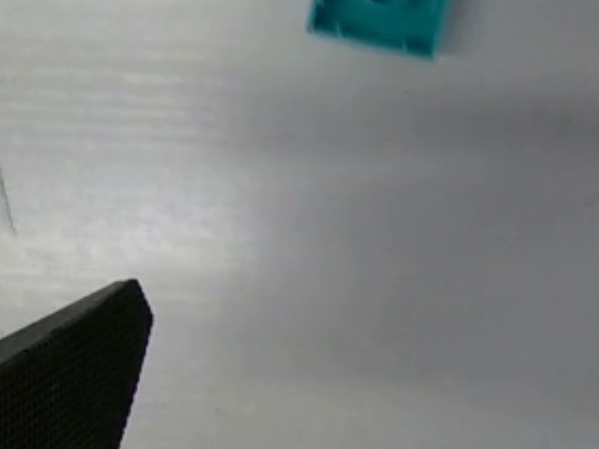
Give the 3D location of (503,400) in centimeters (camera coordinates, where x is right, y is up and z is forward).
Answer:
(6.1, -5.2, 24.4)

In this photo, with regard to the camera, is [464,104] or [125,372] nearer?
[125,372]

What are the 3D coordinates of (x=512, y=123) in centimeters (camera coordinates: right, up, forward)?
(5.7, 2.7, 21.9)

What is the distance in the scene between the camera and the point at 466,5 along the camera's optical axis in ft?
0.692

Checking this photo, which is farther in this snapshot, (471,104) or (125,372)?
(471,104)

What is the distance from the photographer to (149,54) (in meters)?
0.223

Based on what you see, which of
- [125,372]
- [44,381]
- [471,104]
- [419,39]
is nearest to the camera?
[44,381]

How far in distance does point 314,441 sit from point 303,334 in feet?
0.115

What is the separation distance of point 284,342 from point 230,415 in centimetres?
2.9

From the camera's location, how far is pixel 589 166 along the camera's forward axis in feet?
0.723

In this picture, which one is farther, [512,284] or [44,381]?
[512,284]

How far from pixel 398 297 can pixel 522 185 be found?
0.047 metres

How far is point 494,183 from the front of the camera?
22.4 centimetres

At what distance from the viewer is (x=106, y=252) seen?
24.1cm

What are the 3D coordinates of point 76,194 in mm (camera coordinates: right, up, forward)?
(-59, 8, 237)

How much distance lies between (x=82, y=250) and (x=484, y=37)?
124 millimetres

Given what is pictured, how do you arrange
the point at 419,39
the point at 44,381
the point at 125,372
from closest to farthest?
the point at 44,381 → the point at 125,372 → the point at 419,39

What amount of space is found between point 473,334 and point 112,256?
10.4 cm

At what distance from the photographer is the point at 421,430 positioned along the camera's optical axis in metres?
0.250

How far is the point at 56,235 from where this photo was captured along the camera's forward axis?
0.241 meters

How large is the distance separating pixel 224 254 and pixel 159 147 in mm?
34

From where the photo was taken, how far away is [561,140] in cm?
21.9

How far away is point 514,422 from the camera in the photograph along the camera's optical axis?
0.246m
